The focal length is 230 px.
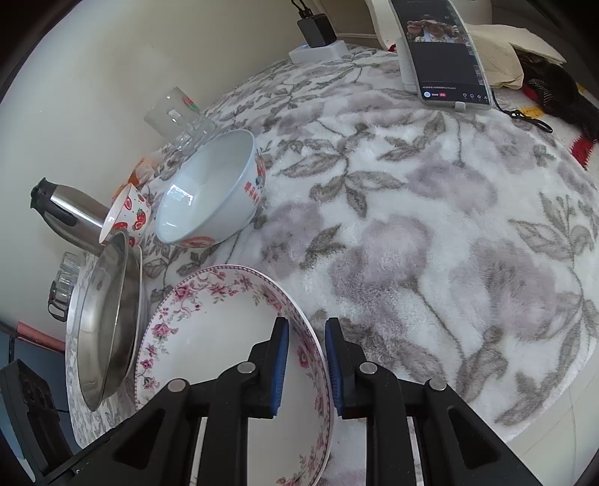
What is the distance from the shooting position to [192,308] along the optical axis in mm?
174

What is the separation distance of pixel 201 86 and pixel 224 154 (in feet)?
1.469

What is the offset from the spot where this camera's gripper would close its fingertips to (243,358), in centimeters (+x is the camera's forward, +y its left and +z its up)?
(1.5, 4.2, -2.8)

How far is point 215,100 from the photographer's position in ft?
1.451

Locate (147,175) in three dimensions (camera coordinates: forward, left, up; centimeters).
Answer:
(38.9, 34.1, 19.1)

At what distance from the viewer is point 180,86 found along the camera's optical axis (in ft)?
1.260

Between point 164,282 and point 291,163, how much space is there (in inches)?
7.17

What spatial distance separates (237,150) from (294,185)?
0.205ft

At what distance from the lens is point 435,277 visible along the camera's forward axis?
0.375 feet

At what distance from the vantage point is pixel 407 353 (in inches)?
4.20

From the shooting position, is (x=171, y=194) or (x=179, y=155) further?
(x=179, y=155)

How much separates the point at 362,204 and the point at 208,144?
15.9cm

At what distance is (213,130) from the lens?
33.0 centimetres

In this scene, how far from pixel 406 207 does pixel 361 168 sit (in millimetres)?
51

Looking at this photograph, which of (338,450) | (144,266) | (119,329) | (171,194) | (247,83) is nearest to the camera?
(338,450)

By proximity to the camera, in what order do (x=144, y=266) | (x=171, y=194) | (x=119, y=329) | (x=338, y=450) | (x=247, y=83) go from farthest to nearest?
(x=247, y=83)
(x=144, y=266)
(x=171, y=194)
(x=119, y=329)
(x=338, y=450)

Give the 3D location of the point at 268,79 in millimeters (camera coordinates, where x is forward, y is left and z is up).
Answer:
(346, 69, 369)

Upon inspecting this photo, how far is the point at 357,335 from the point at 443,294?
0.176 feet

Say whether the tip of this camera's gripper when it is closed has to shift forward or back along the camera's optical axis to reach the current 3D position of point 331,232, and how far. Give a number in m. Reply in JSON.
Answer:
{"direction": "forward", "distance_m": 0.025}

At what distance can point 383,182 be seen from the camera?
0.150 m

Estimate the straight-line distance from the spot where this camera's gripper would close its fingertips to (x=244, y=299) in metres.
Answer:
0.051

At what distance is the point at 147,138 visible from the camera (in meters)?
0.452

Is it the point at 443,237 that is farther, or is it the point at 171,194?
the point at 171,194

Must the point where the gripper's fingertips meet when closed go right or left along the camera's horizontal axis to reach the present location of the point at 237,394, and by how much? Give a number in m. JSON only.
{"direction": "left", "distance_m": 0.022}

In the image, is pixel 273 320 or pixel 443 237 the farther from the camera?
pixel 273 320

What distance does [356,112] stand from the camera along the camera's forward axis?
191mm

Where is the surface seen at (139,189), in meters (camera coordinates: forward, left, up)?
(0.400, 0.369, 0.167)
